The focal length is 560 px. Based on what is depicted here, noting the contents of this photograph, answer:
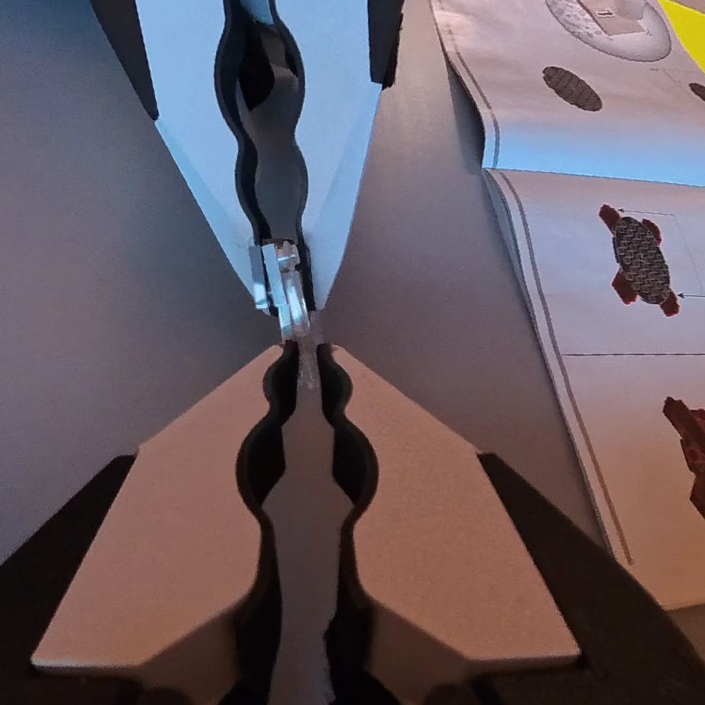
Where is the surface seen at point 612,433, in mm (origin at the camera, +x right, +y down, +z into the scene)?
(98, 32, 221)

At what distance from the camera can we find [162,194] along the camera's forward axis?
0.701 feet

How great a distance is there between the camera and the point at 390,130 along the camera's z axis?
0.879 feet

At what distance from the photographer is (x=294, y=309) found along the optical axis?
152 millimetres

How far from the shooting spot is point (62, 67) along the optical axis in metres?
0.228

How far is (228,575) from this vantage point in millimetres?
71

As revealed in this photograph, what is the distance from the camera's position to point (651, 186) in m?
0.302

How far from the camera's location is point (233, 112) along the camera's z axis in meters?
0.166

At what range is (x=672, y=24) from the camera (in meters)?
0.395

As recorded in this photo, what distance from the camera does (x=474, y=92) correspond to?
0.941 feet
